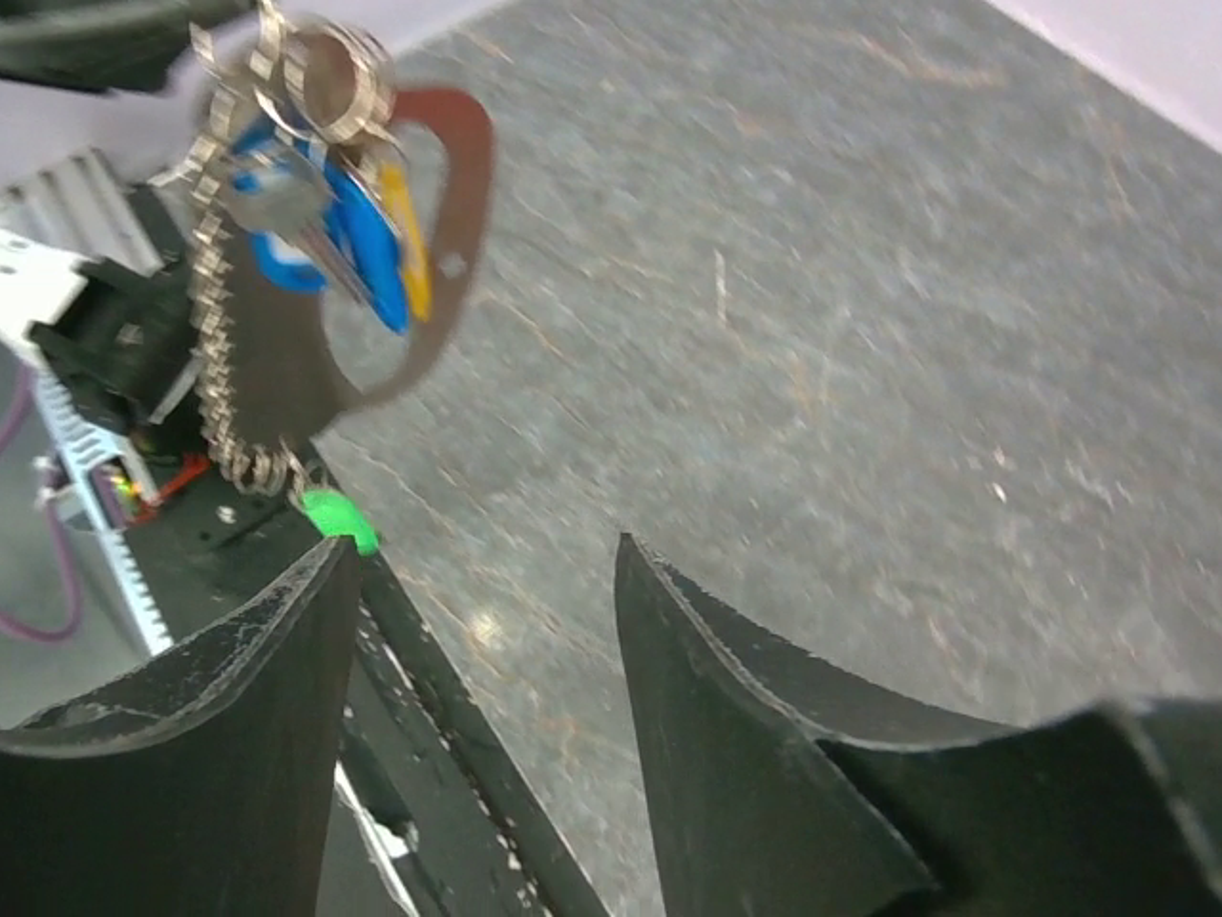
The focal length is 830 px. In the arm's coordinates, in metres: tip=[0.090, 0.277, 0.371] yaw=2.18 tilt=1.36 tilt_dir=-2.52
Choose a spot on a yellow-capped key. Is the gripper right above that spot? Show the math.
Yellow-capped key: at (396, 190)
Spot straight below the gripper: (551, 780)
Gap right in the picture ≈ -0.022 m
Gap up in the picture ≈ 0.098 m
Picture right, in the arm's axes = (cos(yaw), sin(yaw)) = (cos(2.18), sin(2.18)) = (-0.572, 0.820)
Picture up, in the arm's axes = (-sin(yaw), cos(yaw)) = (-0.820, -0.572)
Move = gap right × picture right + gap up × picture up = -0.022 × (-0.572, 0.820) + 0.098 × (-0.820, -0.572) = (-0.068, -0.074) m
New position = tip + move = (0.090, 0.277) + (-0.068, -0.074) = (0.022, 0.203) m
Length of the move = √((-0.068)² + (-0.074)²) = 0.100 m
Lined up (within 0.02 m)? 0.100 ≥ 0.02, so no
